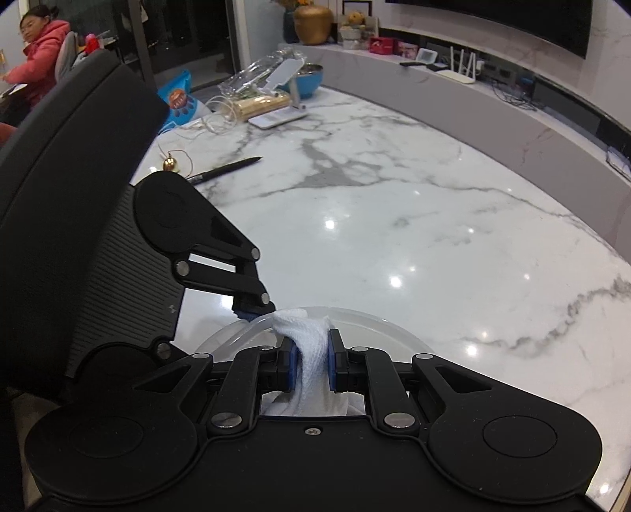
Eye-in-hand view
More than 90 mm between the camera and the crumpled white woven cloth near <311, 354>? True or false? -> True.
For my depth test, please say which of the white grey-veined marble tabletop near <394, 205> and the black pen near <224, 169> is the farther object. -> black pen
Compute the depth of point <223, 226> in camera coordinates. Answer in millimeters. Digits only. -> 152
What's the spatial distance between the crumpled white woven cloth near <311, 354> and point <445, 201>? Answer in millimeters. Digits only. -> 311
